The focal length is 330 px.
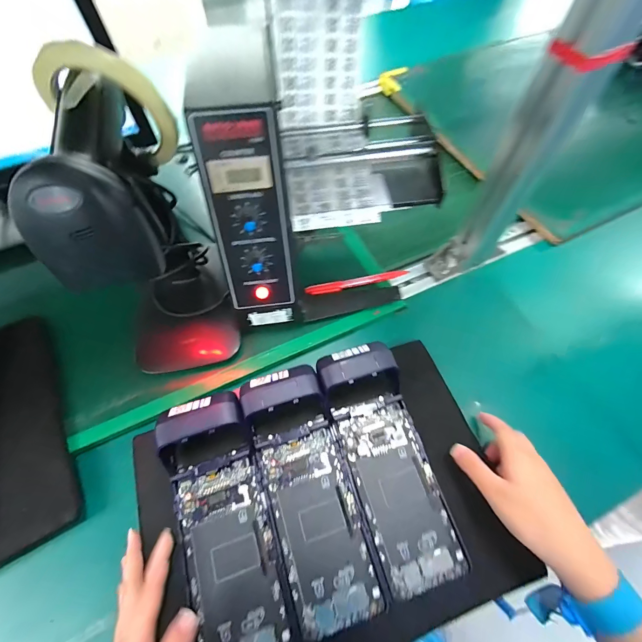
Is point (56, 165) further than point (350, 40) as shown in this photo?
No

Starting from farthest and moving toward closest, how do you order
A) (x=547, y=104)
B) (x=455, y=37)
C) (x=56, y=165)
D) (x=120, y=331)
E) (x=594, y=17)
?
(x=455, y=37) > (x=120, y=331) > (x=547, y=104) > (x=594, y=17) > (x=56, y=165)

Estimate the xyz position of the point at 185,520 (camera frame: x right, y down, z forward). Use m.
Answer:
(-0.124, 0.183, 0.304)

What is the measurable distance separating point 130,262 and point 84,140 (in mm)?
90

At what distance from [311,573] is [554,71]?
1.511ft

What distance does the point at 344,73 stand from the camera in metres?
0.325

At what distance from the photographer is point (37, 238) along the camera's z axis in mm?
203

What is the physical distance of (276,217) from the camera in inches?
11.82

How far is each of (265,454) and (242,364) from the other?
0.108 m

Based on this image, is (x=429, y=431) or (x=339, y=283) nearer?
(x=429, y=431)

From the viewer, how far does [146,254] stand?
22.6 cm

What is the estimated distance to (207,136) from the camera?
259mm

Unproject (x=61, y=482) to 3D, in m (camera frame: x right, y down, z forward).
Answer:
(-0.250, 0.156, 0.320)

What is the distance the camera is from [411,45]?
108.5 centimetres

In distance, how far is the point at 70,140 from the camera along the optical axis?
0.219 metres

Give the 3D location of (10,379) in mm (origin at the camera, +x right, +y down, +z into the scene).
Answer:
(-340, 64, 364)

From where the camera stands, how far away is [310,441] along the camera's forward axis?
1.110 feet

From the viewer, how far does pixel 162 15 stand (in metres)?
0.974

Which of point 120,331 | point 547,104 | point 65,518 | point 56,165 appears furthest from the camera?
point 120,331

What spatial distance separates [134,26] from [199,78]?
0.689 ft

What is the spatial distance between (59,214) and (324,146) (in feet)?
0.776

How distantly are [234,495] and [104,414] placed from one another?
0.171 meters

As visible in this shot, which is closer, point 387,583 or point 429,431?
point 387,583
